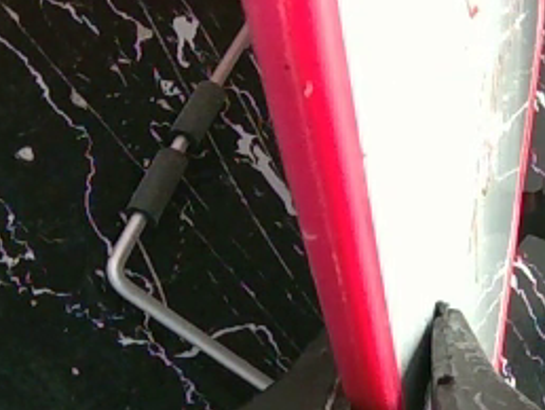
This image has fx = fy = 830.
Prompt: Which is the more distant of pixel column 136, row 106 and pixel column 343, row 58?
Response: Pixel column 136, row 106 is more distant.

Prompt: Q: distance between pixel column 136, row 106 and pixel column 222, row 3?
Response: Approximately 0.065 metres.

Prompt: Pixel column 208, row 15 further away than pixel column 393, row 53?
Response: yes

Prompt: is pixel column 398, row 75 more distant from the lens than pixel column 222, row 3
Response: no

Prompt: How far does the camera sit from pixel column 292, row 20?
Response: 0.066 metres from the camera.

